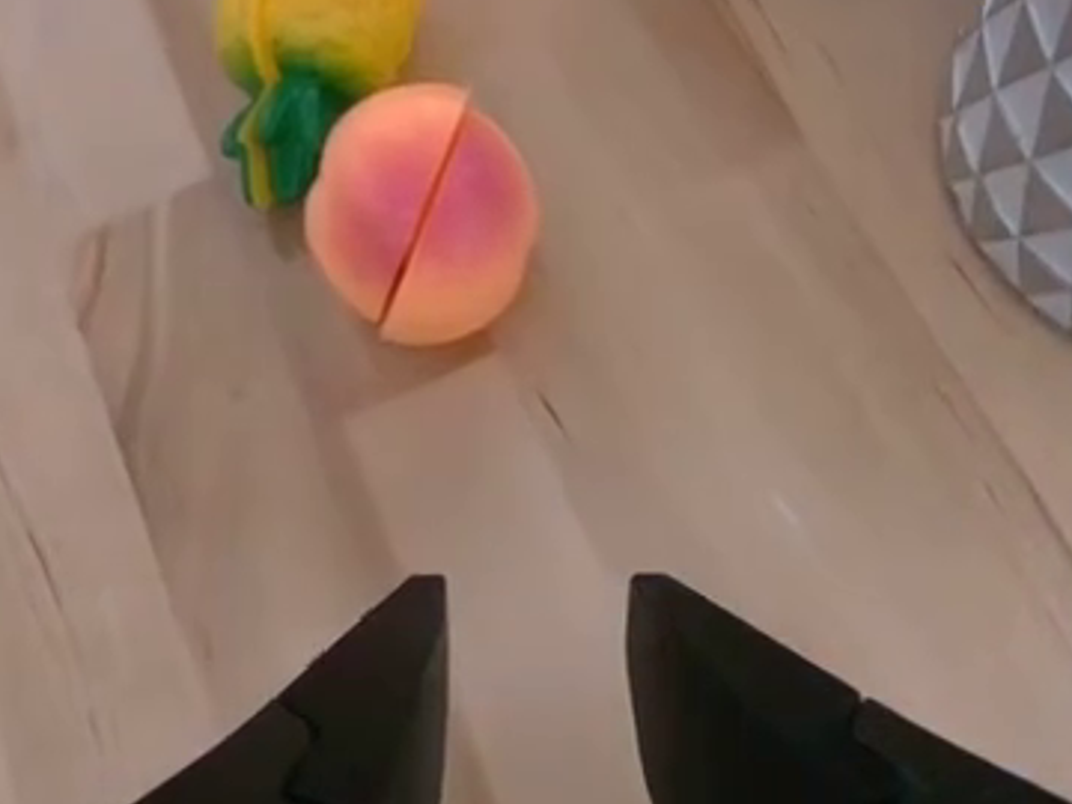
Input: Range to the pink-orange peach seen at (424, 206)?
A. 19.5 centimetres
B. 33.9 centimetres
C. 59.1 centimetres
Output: A.
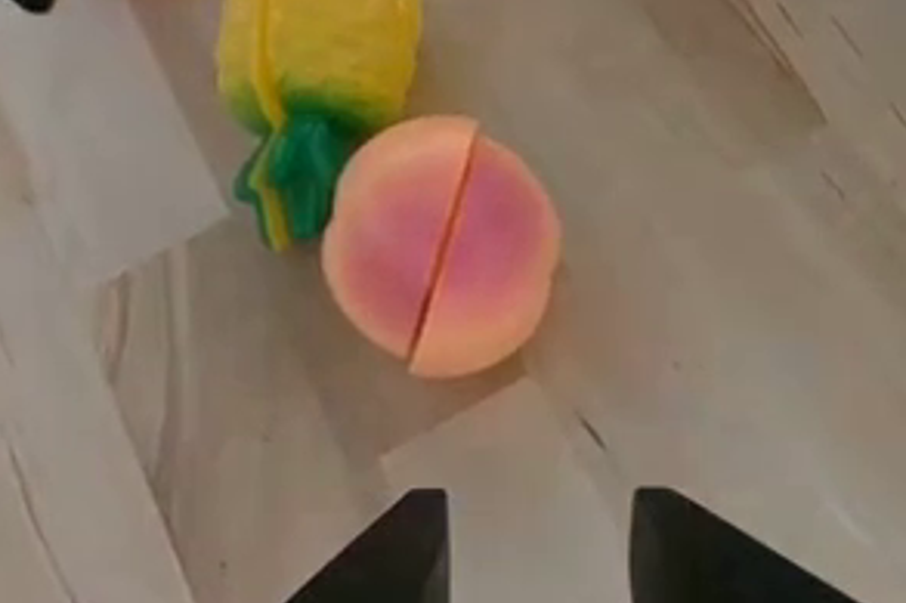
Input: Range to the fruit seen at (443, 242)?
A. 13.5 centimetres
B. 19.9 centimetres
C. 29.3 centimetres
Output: B.
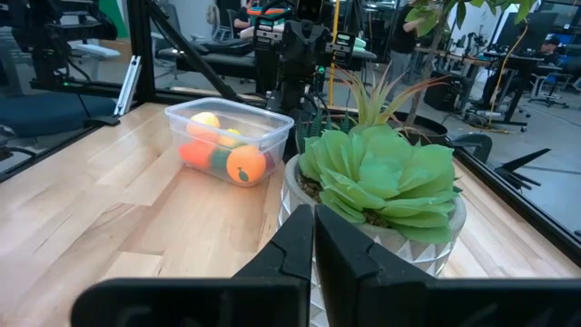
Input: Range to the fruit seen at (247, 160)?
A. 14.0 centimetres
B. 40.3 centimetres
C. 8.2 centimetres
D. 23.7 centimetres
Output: B.
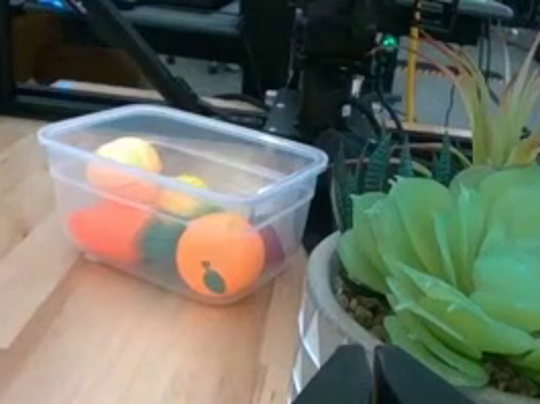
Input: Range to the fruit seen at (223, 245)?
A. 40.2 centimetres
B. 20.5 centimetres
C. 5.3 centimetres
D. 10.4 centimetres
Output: A.
